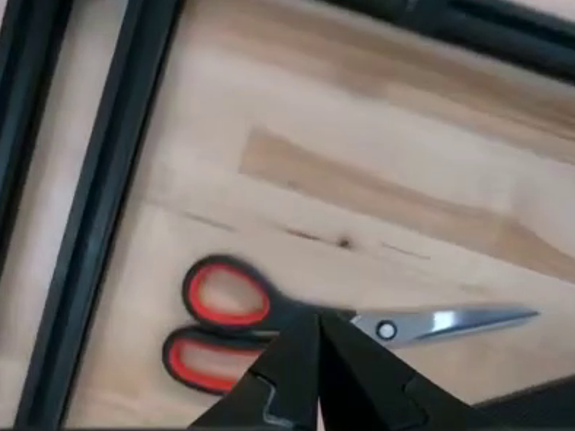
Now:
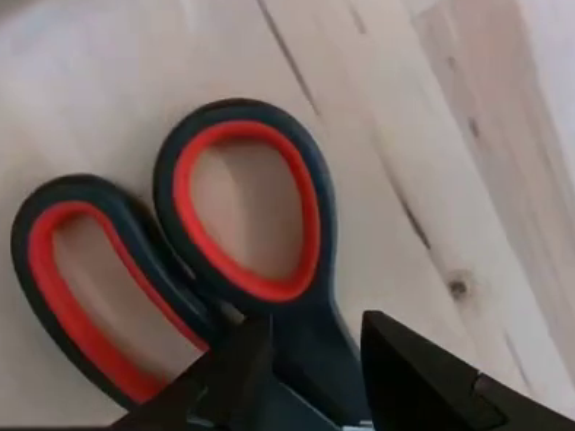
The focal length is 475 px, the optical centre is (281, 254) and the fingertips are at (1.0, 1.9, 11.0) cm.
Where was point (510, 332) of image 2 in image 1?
[383, 241]
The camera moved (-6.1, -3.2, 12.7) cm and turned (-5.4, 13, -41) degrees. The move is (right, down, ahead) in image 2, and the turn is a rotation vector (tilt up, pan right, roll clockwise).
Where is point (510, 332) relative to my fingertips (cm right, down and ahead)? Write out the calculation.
In image 1: (383, 241)
Lens distortion: small
With the camera's turn undone = (383, 241) rotated by (5.4, -13, 41) degrees = (282, 233)
Shift in x = 282 - 510 = -228 px
Pixels from centre = 282 - 281 = 1 px
Depth = (focal length · move right - pixels from centre · move ahead) / shift = (475 · (-6.1) - 1 · 12.7) / (-228) = (-2897.5 - 12.7) / (-228) = -2910.2 / (-228) = 12.8 cm
Right of the camera = (x - centre x) · depth / focal length = (510 - 281) · 12.8 / 475 = 6.2 cm
Down from the camera = (y - centre y) · depth / focal length = (332 - 254) · 12.8 / 475 = 2.1 cm
From the fingertips = (right, down, depth) - fingertips = (6.2, 2.1, 12.8) - (1.0, 1.9, 11.0) = (5.2, 0.2, 1.8) cm
Is that point where the fingertips would close? no
